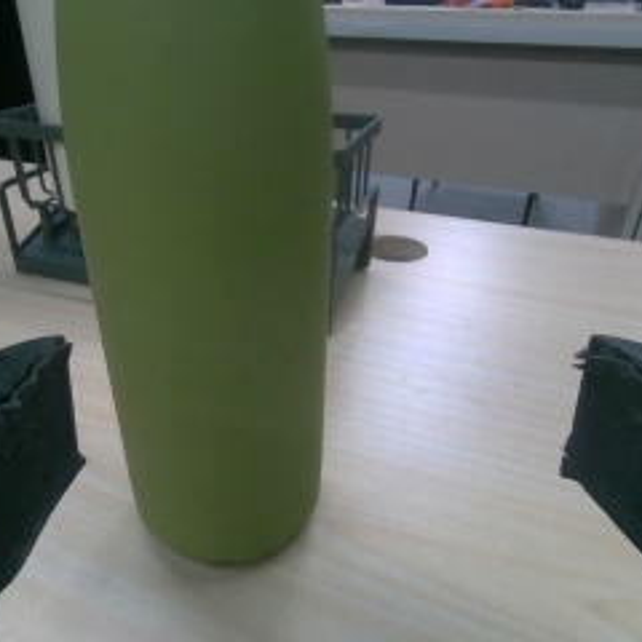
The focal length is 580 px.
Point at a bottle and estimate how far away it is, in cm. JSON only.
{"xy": [196, 268], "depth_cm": 14.4}
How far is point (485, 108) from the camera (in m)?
1.45
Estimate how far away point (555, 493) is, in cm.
23.1
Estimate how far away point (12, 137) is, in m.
0.36
